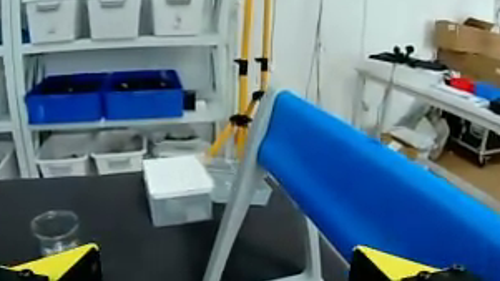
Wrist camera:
the white box at (178, 188) real width	11 centimetres
